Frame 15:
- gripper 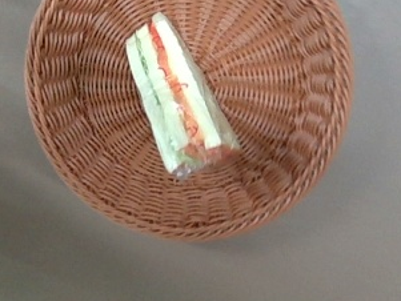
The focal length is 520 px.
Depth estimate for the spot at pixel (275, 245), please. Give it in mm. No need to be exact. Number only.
555

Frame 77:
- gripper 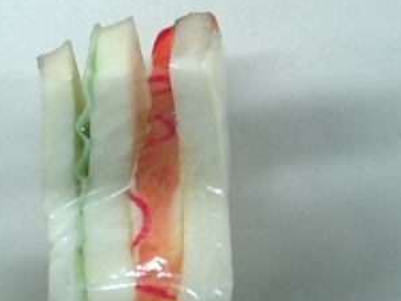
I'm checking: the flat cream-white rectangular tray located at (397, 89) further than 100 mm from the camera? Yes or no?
yes

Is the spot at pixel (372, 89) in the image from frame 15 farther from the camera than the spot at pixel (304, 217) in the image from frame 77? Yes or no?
yes

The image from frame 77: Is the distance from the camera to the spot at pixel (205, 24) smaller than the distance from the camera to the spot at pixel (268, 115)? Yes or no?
yes

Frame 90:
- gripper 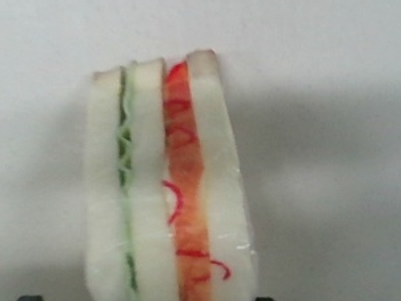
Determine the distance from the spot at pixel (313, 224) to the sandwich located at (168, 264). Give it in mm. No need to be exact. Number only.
96

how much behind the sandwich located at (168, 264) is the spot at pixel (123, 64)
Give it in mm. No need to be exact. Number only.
60

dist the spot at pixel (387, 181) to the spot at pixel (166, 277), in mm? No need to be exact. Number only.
119

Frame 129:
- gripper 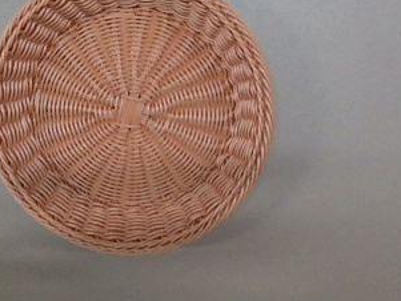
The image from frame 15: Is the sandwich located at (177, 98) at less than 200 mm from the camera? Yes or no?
no

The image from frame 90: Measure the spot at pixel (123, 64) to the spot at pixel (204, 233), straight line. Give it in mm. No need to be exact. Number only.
85

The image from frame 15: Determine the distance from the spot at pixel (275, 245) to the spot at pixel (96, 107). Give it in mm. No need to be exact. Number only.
238

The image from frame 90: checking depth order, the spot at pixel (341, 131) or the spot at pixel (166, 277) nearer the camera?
spot at pixel (166, 277)

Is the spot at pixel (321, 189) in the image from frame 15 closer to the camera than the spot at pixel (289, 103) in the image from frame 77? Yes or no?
no

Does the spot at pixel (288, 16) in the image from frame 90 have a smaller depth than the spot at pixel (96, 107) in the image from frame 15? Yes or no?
yes

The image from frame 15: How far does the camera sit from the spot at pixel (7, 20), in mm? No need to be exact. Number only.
511

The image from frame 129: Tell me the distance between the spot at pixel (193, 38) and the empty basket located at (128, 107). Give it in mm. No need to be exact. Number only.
102

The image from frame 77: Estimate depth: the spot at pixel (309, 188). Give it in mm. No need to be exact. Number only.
248

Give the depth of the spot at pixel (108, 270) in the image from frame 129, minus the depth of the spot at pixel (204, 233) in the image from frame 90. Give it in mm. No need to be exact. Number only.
464

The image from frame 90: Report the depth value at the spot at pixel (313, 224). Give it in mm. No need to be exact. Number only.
218

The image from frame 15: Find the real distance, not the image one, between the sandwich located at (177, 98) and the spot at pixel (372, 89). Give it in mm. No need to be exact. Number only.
201

